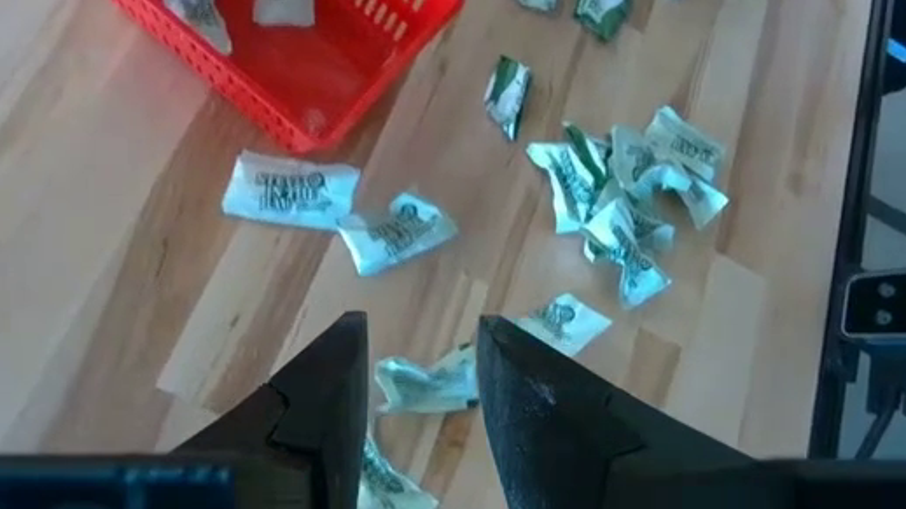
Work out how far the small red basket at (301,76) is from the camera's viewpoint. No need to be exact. 30 cm
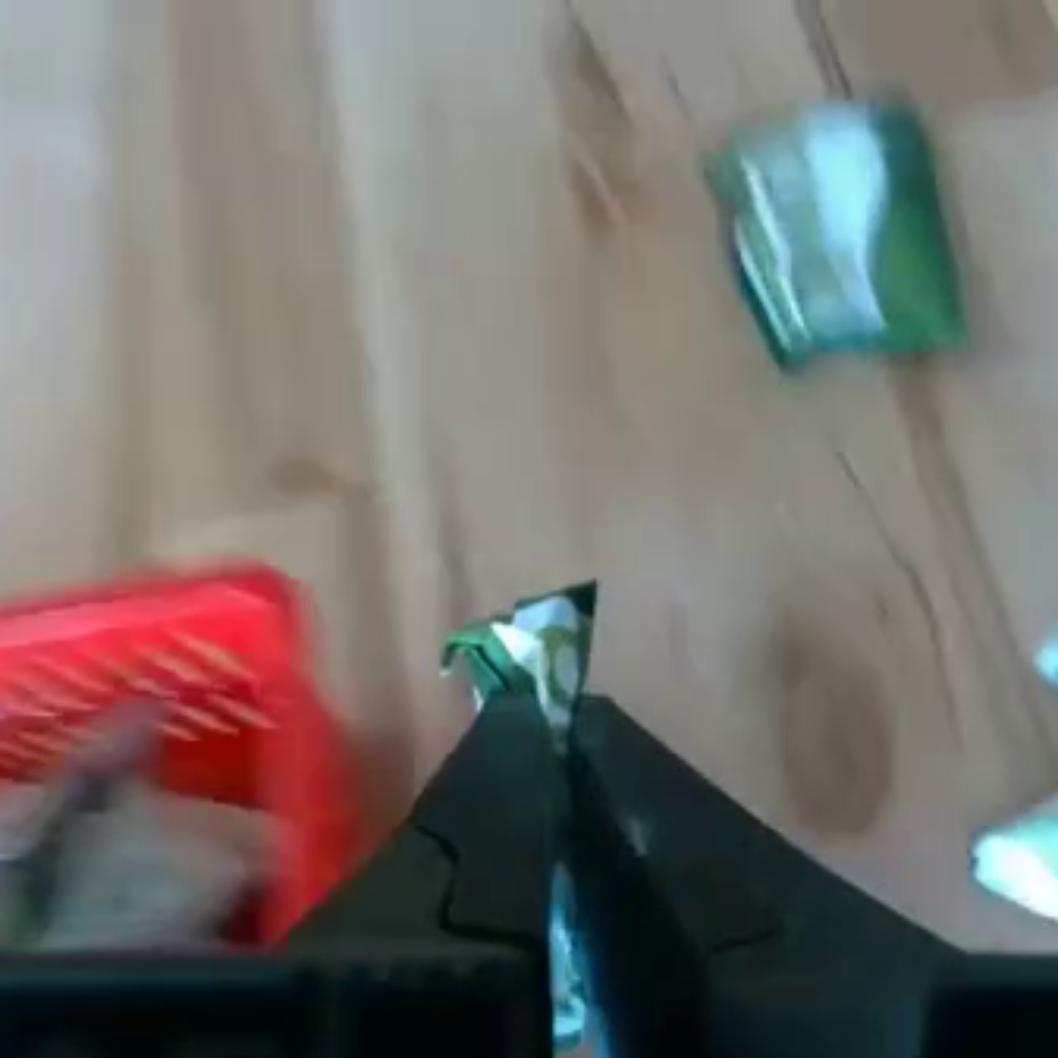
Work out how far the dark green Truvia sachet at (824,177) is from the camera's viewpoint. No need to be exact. 17 cm
